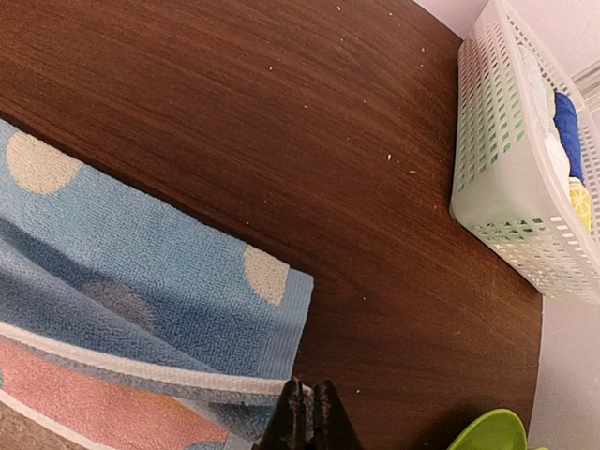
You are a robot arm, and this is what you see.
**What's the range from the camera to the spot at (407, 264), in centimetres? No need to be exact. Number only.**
20

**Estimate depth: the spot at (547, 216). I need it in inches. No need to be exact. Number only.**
6

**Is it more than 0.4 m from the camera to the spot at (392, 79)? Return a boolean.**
False

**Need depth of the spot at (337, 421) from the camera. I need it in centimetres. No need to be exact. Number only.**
7

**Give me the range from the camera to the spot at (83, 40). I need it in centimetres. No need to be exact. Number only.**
15

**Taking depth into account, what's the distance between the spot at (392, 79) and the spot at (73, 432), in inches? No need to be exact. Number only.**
13

